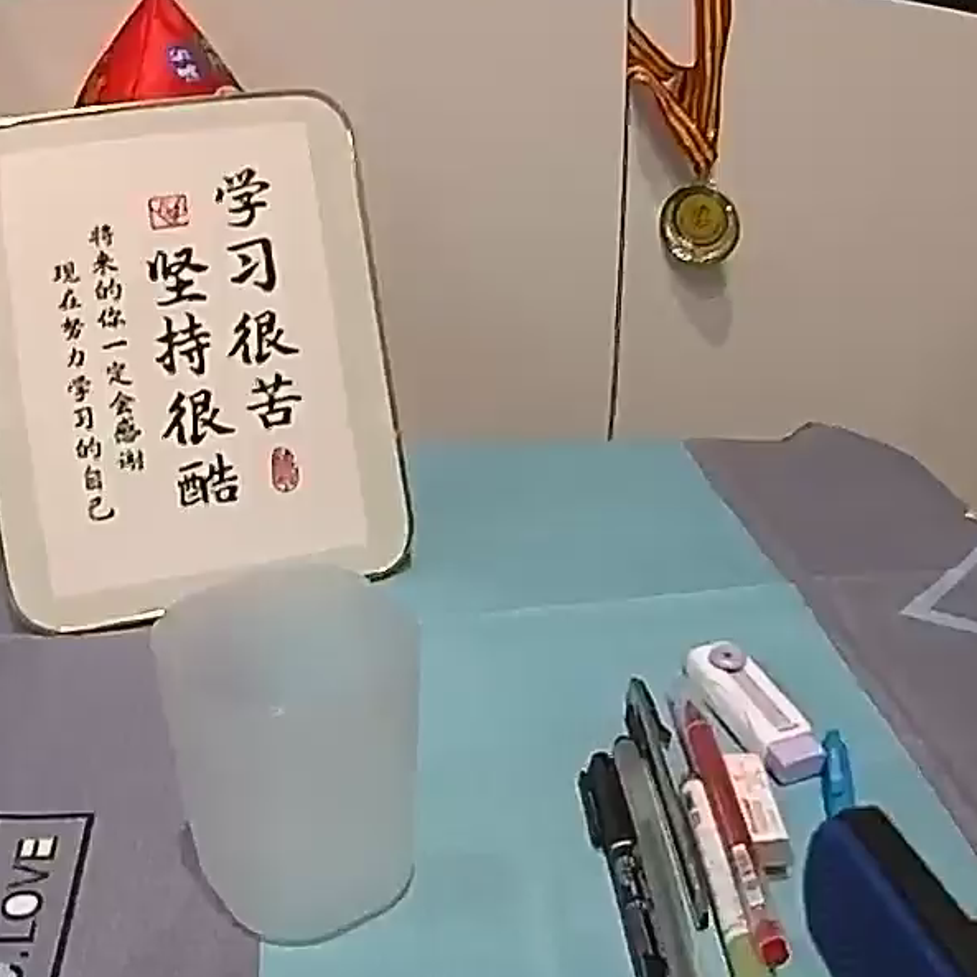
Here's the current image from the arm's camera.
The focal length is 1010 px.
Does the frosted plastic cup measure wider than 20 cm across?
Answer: No
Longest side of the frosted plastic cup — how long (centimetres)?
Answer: 11.3 cm
